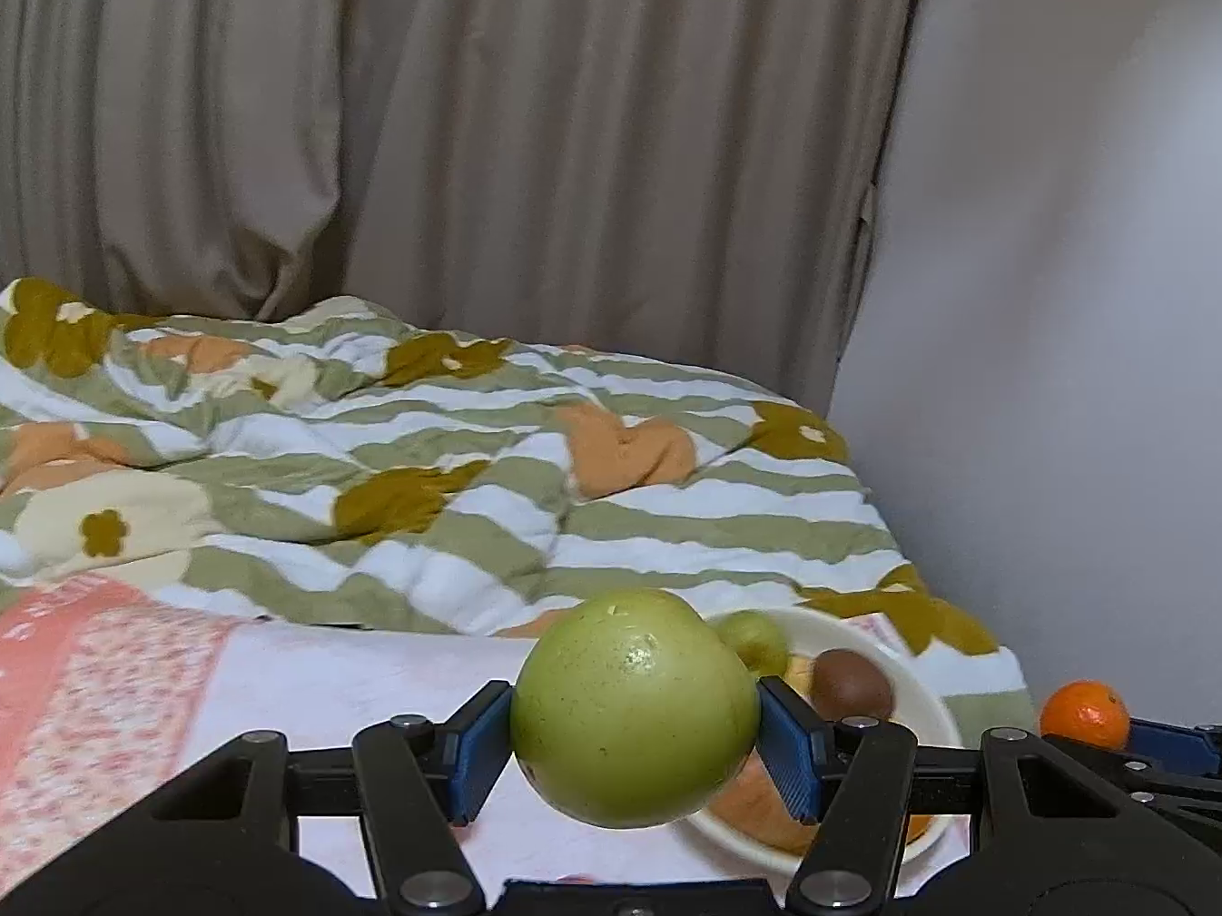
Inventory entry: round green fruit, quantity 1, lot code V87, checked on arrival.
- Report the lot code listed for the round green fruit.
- V87
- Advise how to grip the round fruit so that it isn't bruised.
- Gently, with light, even pressure
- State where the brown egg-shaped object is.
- The brown egg-shaped object is in the white bowl.
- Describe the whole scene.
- A black gripper with blue pads holds a round green fruit in front of a bed with a striped, flowery cover. Behind the fruit, a white bowl with several items sits on a pale cloth with a pink border, and a small orange fruit is at the right by another black and blue gripper part. Grey-brown curtains and a plain pale wall fill the background.
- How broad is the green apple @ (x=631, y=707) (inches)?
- 2.0 in
